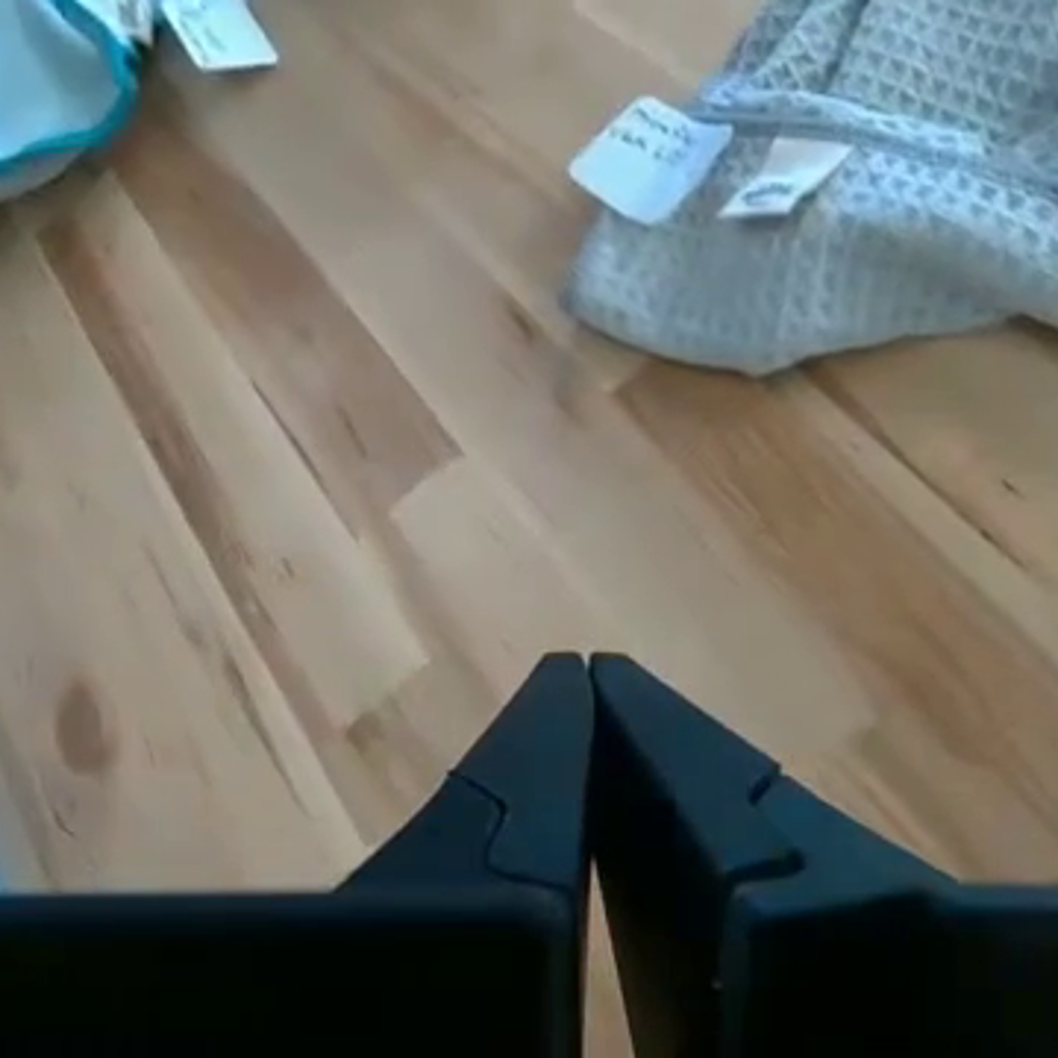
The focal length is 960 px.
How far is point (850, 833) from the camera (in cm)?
6.5
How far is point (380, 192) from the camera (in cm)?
35.1
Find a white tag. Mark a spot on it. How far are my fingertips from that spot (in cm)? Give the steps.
Where the fingertips would meet: pixel (600, 694), depth: about 10.9 cm
White tag: pixel (642, 166), depth: about 28.7 cm
Forward = object depth - fingertip depth = 28.7 - 10.9 = 17.8 cm
Right of the fingertips: about 3.0 cm
Down from the fingertips: about -12.9 cm
Total distance = sqrt(forward^2 + right^2 + down^2) = sqrt(17.8^2 + 3.0^2 + (-12.9)^2) = 22.2 cm
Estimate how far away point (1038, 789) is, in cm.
21.3
